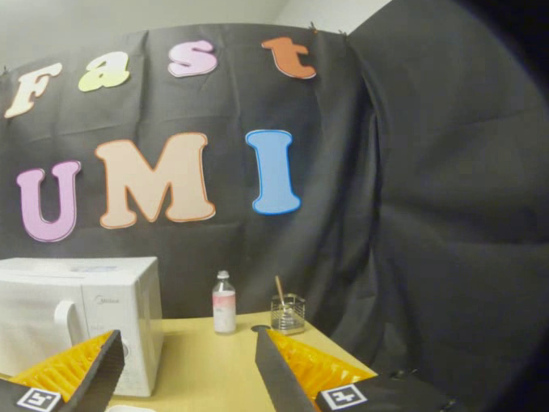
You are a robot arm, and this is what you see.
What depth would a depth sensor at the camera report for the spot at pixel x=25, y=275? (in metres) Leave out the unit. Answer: 0.251
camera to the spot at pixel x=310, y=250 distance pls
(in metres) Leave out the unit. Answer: 0.833
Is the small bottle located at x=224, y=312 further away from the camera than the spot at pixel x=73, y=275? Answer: Yes.
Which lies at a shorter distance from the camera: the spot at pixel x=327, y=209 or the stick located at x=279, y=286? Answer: stick located at x=279, y=286
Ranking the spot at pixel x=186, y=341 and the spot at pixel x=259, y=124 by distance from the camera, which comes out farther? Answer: spot at pixel x=259, y=124
